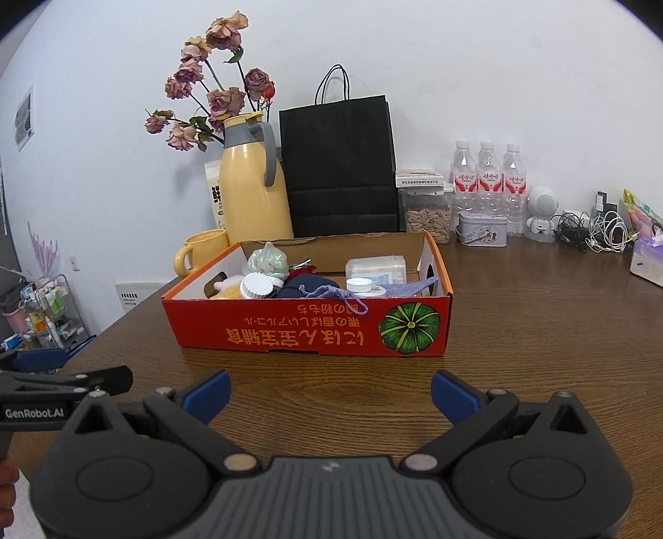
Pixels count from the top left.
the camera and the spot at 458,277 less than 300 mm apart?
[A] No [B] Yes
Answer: [A]
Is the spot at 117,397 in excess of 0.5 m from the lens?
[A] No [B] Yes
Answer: [A]
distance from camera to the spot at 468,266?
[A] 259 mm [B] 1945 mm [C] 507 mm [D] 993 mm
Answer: [C]
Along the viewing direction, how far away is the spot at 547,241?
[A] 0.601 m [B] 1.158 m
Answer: [A]
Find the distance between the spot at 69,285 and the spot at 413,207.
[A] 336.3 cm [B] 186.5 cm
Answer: [B]
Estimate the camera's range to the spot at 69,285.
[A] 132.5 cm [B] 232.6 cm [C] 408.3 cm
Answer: [A]
